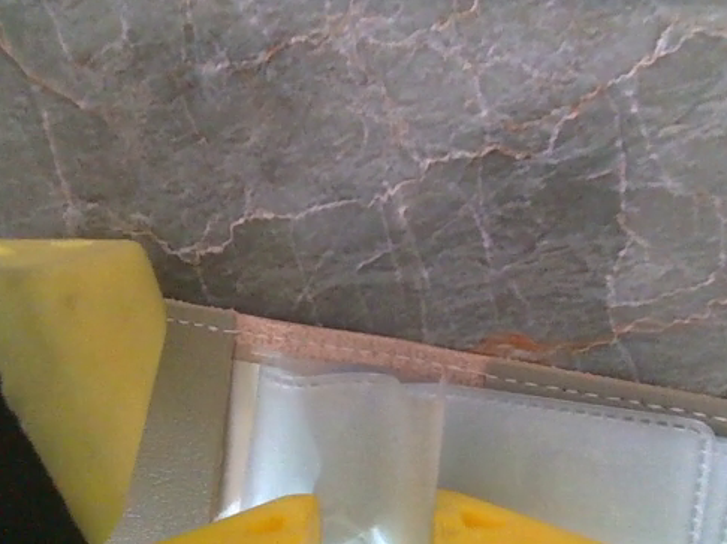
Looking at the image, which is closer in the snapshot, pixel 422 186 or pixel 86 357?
pixel 86 357

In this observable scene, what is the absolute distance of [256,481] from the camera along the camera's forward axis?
103mm

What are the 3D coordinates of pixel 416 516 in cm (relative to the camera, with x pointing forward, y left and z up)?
(9.3, -0.9, -4.0)

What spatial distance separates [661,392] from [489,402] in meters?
0.026

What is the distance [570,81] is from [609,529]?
0.068m

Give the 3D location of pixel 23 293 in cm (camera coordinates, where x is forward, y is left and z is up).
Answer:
(5.8, 3.4, -0.2)

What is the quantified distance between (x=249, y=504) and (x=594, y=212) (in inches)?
3.03

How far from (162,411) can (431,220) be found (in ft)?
0.202

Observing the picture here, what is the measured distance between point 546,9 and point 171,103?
6.3cm

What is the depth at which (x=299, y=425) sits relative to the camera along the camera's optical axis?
0.100 m

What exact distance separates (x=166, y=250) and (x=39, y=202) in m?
0.029

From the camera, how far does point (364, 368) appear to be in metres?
0.099

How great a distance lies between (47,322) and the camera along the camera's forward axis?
6.1cm

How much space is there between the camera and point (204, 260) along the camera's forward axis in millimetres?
105

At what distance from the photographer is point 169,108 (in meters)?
0.103

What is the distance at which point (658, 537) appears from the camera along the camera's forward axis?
8.6 centimetres

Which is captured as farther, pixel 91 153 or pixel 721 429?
pixel 91 153

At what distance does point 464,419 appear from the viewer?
9.3cm

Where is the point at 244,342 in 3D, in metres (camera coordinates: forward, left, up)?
(0.104, 0.021, -0.013)

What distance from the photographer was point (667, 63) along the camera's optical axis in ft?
0.270

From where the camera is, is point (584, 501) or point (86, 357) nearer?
point (86, 357)
